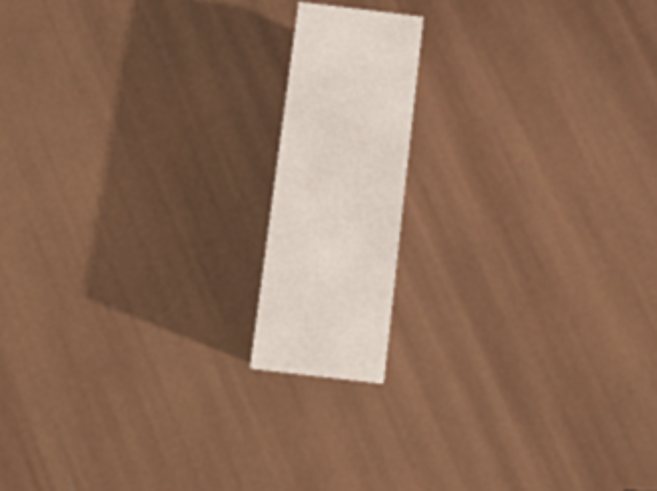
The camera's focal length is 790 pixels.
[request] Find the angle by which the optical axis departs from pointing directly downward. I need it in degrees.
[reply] 10
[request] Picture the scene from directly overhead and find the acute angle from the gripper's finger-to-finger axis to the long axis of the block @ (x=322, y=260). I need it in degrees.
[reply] 83
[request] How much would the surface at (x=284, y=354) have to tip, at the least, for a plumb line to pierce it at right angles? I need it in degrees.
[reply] 0
